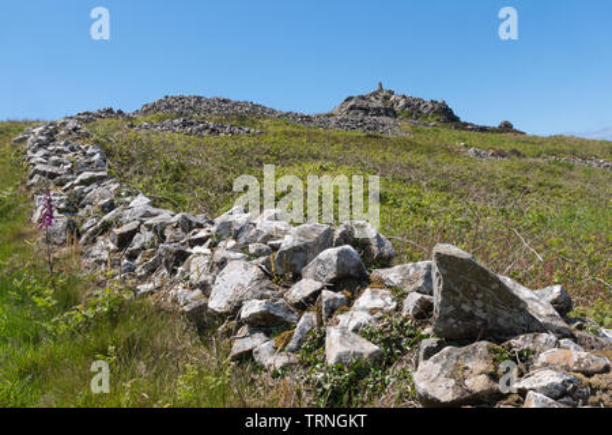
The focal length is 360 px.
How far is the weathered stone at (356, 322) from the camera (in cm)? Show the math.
Edge pixels: (336, 320), (376, 321)
Physical span: about 35.0 cm
Span in pixels = sqrt((376 - 336)^2 + (321 - 320)^2) = 40 px
Distance = focal length * physical span / span in pixels = 360 * 35.0 / 40 = 315.0 cm
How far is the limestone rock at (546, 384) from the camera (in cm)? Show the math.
Edge pixels: (512, 389), (580, 381)
Physical span: about 39.5 cm
Span in pixels = sqrt((580 - 512)^2 + (389 - 381)^2) = 68 px
Distance = focal length * physical span / span in pixels = 360 * 39.5 / 68 = 209.1 cm
